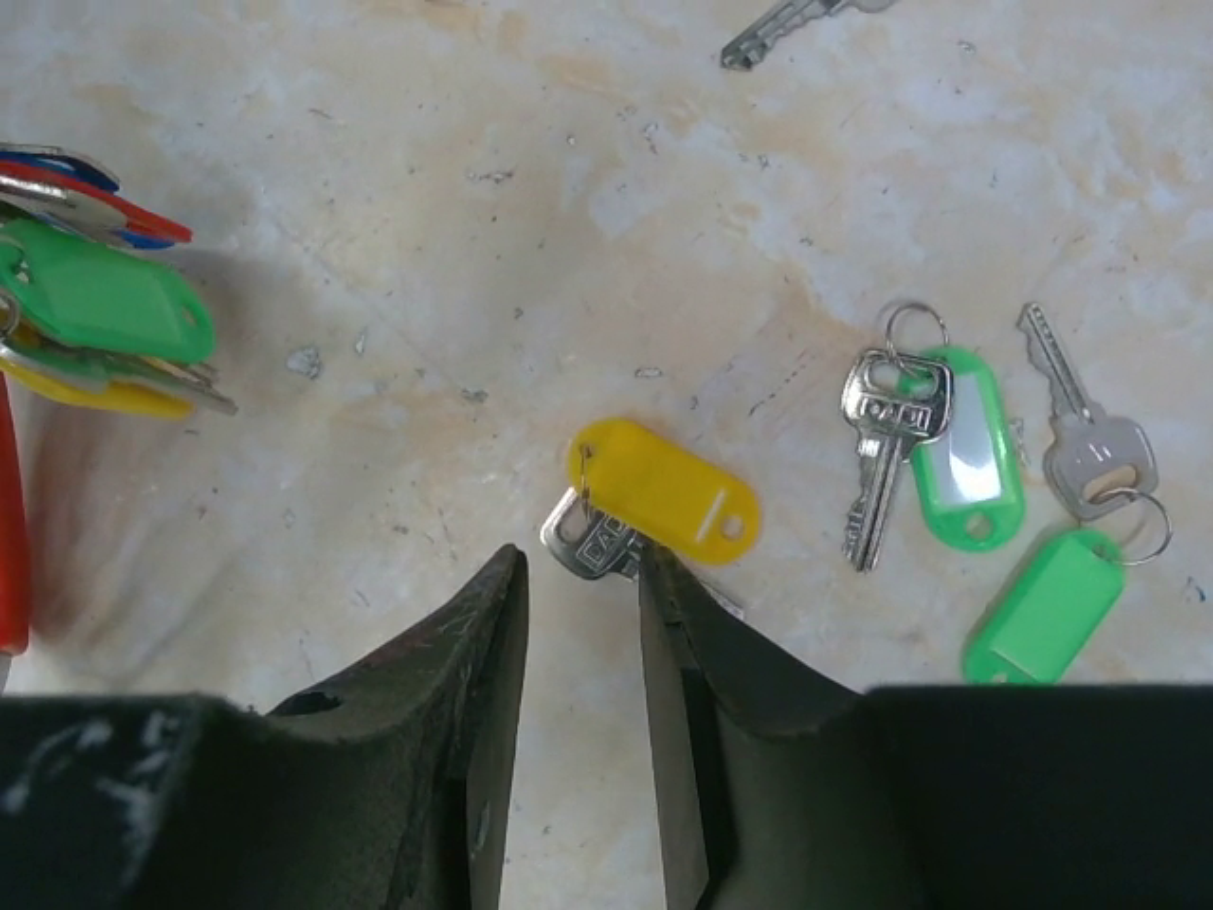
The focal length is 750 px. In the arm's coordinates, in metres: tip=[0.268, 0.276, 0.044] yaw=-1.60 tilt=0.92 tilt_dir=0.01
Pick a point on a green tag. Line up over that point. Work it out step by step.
Green tag: at (1068, 588)
Spot straight below the gripper: (594, 549)
Error right in the picture ≈ 0.111 m
Error up in the picture ≈ -0.008 m
Picture right, in the arm's axes = (cos(yaw), sin(yaw)) = (cos(-1.60), sin(-1.60)) = (-0.029, -1.000)
Picture up, in the arm's axes = (-sin(yaw), cos(yaw)) = (1.000, -0.029)
Move = error right × picture right + error up × picture up = 0.111 × (-0.029, -1.000) + (-0.008) × (1.000, -0.029) = (-0.011, -0.111) m
Target = tip + move = (0.268, 0.276) + (-0.011, -0.111) = (0.257, 0.165) m
Length of the move = √((-0.011)² + (-0.111)²) = 0.112 m
Lined up before moving (within 0.02 m)? 0.112 ≥ 0.02, so no
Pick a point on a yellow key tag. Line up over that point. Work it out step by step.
Yellow key tag: at (647, 482)
Spot straight below the gripper: (594, 549)
Error right in the picture ≈ 0.013 m
Error up in the picture ≈ 0.016 m
Picture right, in the arm's axes = (cos(yaw), sin(yaw)) = (cos(-1.60), sin(-1.60)) = (-0.029, -1.000)
Picture up, in the arm's axes = (-sin(yaw), cos(yaw)) = (1.000, -0.029)
Move = error right × picture right + error up × picture up = 0.013 × (-0.029, -1.000) + 0.016 × (1.000, -0.029) = (0.016, -0.013) m
Target = tip + move = (0.268, 0.276) + (0.016, -0.013) = (0.284, 0.263) m
Length of the move = √(0.016² + (-0.013)²) = 0.021 m
Lined up before moving (within 0.02 m)? 0.021 ≥ 0.02, so no
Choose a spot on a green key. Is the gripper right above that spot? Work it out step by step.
Green key: at (86, 294)
Spot straight below the gripper: (594, 549)
Error right in the picture ≈ -0.088 m
Error up in the picture ≈ 0.048 m
Picture right, in the arm's axes = (cos(yaw), sin(yaw)) = (cos(-1.60), sin(-1.60)) = (-0.029, -1.000)
Picture up, in the arm's axes = (-sin(yaw), cos(yaw)) = (1.000, -0.029)
Move = error right × picture right + error up × picture up = -0.088 × (-0.029, -1.000) + 0.048 × (1.000, -0.029) = (0.051, 0.087) m
Target = tip + move = (0.268, 0.276) + (0.051, 0.087) = (0.319, 0.363) m
Length of the move = √(0.051² + 0.087²) = 0.101 m
Lined up (within 0.02 m)? 0.101 ≥ 0.02, so no
